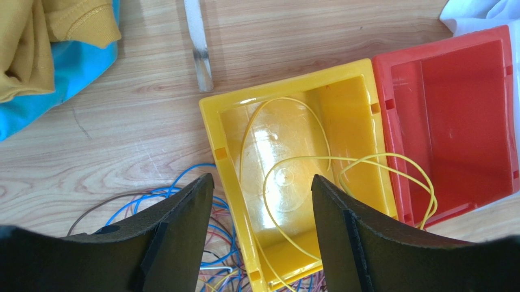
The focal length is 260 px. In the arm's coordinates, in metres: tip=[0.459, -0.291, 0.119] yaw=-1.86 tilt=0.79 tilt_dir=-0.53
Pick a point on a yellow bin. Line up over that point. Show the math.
Yellow bin: at (334, 90)
Spot straight below the gripper: (238, 157)
Error right in the picture ≈ 0.074 m
Error up in the picture ≈ 0.060 m
Picture right, in the arm's axes = (cos(yaw), sin(yaw)) = (cos(-1.86), sin(-1.86)) = (-0.285, -0.958)
Picture up, in the arm's axes = (-sin(yaw), cos(yaw)) = (0.958, -0.285)
Move = error right · picture right + error up · picture up = 0.074 · (-0.285, -0.958) + 0.060 · (0.958, -0.285) = (0.036, -0.088) m
New position = tip + move = (0.459, -0.291) + (0.036, -0.088) = (0.495, -0.379) m
Length of the move = √(0.036² + (-0.088)²) = 0.095 m
Lined up already (within 0.02 m)? 0.095 ≥ 0.02, so no
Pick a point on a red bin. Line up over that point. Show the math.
Red bin: at (445, 78)
Spot straight below the gripper: (238, 157)
Error right in the picture ≈ 0.196 m
Error up in the picture ≈ 0.076 m
Picture right, in the arm's axes = (cos(yaw), sin(yaw)) = (cos(-1.86), sin(-1.86)) = (-0.285, -0.958)
Picture up, in the arm's axes = (-sin(yaw), cos(yaw)) = (0.958, -0.285)
Move = error right · picture right + error up · picture up = 0.196 · (-0.285, -0.958) + 0.076 · (0.958, -0.285) = (0.017, -0.209) m
New position = tip + move = (0.459, -0.291) + (0.017, -0.209) = (0.476, -0.500) m
Length of the move = √(0.017² + (-0.209)²) = 0.210 m
Lined up already (within 0.02 m)? 0.210 ≥ 0.02, so no
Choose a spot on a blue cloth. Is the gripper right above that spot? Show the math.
Blue cloth: at (82, 60)
Spot straight below the gripper: (238, 157)
Error right in the picture ≈ -0.115 m
Error up in the picture ≈ 0.077 m
Picture right, in the arm's axes = (cos(yaw), sin(yaw)) = (cos(-1.86), sin(-1.86)) = (-0.285, -0.958)
Picture up, in the arm's axes = (-sin(yaw), cos(yaw)) = (0.958, -0.285)
Move = error right · picture right + error up · picture up = -0.115 · (-0.285, -0.958) + 0.077 · (0.958, -0.285) = (0.107, 0.088) m
New position = tip + move = (0.459, -0.291) + (0.107, 0.088) = (0.566, -0.203) m
Length of the move = √(0.107² + 0.088²) = 0.139 m
Lined up (within 0.02 m)? 0.139 ≥ 0.02, so no
